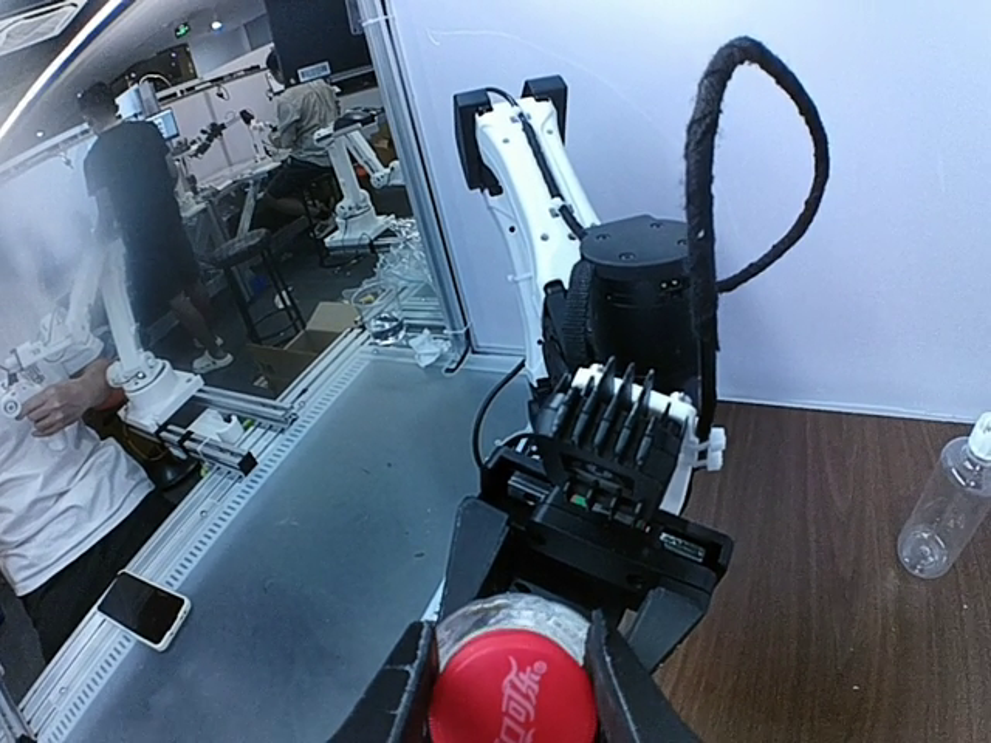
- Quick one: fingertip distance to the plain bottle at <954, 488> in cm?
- About 44.7 centimetres
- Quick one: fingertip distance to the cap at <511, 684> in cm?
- About 1.4 centimetres
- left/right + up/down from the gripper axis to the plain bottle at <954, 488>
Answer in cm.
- Right: 37.9 centimetres and down: 13.5 centimetres
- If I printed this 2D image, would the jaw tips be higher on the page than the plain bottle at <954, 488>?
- No
